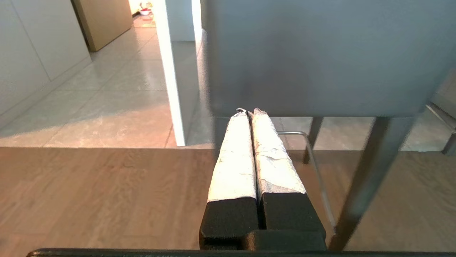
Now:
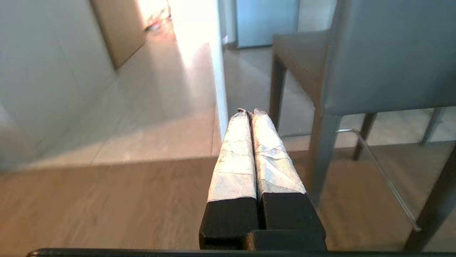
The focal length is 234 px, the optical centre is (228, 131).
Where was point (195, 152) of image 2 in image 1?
[149, 143]
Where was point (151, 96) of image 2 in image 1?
[121, 84]
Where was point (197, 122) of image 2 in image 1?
[160, 113]
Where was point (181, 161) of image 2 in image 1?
[133, 151]
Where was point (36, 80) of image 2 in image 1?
out of view
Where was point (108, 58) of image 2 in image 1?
[84, 41]
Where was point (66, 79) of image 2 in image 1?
[29, 58]
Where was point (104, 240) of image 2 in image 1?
[35, 224]
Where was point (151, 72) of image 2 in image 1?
[128, 59]
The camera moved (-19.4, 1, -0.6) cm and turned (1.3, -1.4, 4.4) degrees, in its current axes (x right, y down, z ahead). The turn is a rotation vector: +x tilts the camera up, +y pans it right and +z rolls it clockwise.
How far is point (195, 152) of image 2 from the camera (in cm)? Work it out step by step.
Match in image 1: (149, 143)
Lens distortion: small
With the camera's turn undone = (149, 143) rotated by (-1.3, 1.4, -4.4) degrees = (157, 154)
Disparity in x = 157 - 195 = -38 px
Pixels from centre = 157 - 228 = -71 px
Depth = (focal length · move right - pixels from centre · move ahead) / disparity = (234 · (-19.4) - (-71) · (-0.6)) / (-38) = (-4539.6 - 42.6) / (-38) = -4582.2 / (-38) = 120.6 cm
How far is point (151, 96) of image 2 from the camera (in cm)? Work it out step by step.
Match in image 1: (121, 84)
Lens distortion: small
With the camera's turn undone = (121, 84) rotated by (-1.3, 1.4, -4.4) degrees = (125, 98)
Disparity in x = 125 - 151 = -26 px
Pixels from centre = 125 - 228 = -103 px
Depth = (focal length · move right - pixels from centre · move ahead) / disparity = (234 · (-19.4) - (-103) · (-0.6)) / (-26) = (-4539.6 - 61.8) / (-26) = -4601.4 / (-26) = 177.0 cm
